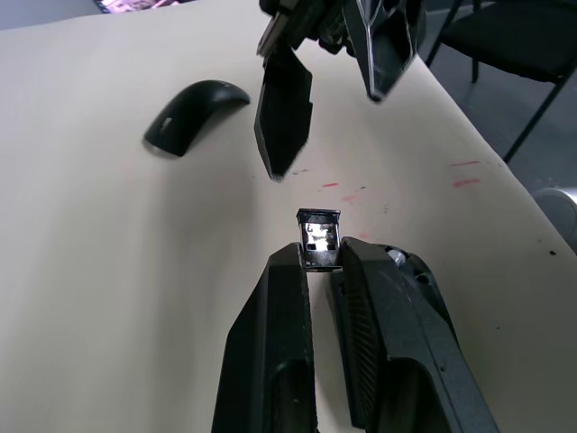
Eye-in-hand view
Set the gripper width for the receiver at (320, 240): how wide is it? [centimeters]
1.1 cm
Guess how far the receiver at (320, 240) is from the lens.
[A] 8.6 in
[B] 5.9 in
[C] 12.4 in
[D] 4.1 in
D
